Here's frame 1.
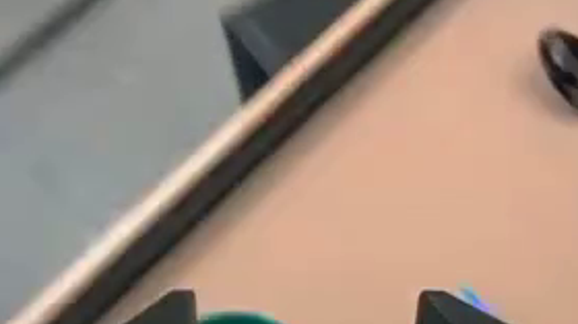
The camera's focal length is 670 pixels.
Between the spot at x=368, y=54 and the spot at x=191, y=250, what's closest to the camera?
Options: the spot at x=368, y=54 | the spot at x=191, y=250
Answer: the spot at x=191, y=250
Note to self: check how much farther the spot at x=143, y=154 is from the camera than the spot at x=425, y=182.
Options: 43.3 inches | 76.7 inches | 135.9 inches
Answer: 43.3 inches
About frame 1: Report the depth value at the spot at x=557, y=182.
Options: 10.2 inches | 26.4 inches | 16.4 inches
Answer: 16.4 inches
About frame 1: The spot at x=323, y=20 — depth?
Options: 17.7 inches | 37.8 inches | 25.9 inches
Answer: 37.8 inches
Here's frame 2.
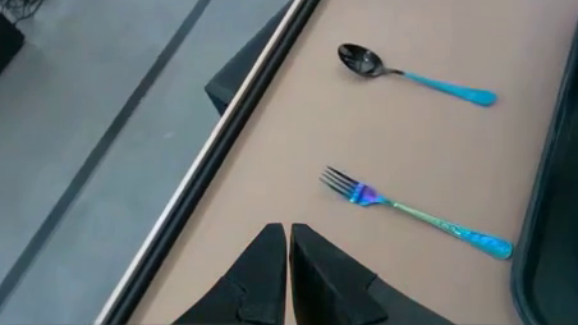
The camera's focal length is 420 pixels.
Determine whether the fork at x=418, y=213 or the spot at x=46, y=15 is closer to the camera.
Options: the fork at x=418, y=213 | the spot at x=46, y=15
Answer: the fork at x=418, y=213
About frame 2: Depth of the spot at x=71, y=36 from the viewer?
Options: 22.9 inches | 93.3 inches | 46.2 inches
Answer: 93.3 inches
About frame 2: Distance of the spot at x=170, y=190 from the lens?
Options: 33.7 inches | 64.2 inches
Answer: 64.2 inches
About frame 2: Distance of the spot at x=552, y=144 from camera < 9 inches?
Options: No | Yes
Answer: No
